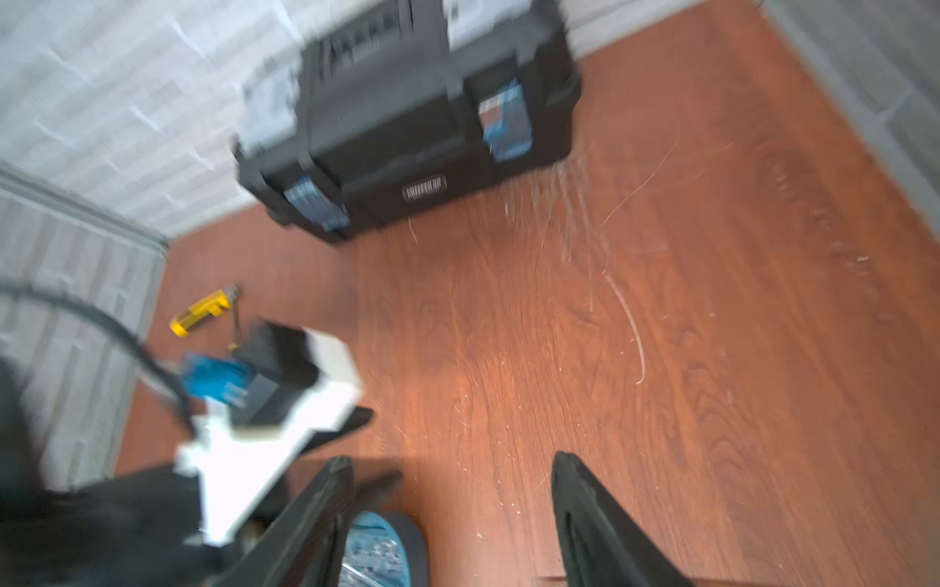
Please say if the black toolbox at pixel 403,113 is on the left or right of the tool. left
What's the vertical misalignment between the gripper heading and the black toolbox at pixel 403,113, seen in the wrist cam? up: 8.8 cm
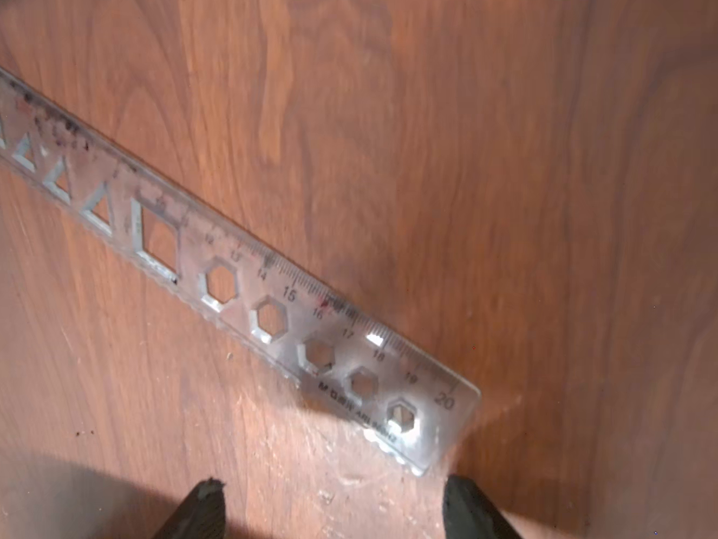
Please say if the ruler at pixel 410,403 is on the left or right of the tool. right
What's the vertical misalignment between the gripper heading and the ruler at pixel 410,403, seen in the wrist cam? up: 1.9 cm
